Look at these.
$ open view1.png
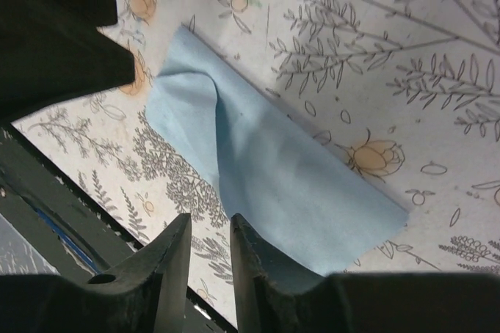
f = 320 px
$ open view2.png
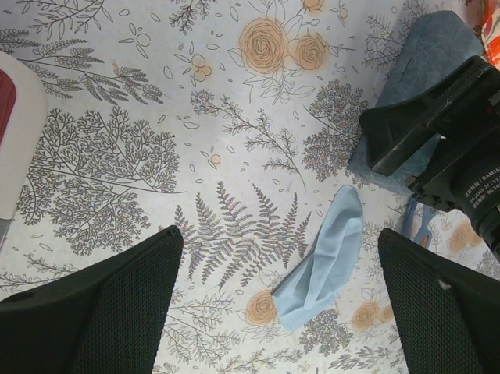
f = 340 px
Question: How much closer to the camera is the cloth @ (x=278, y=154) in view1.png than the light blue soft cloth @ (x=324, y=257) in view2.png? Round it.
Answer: 7 in

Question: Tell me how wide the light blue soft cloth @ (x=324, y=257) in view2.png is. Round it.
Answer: Approx. 2 in

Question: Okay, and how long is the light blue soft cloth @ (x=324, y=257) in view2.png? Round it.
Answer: Approx. 6 in

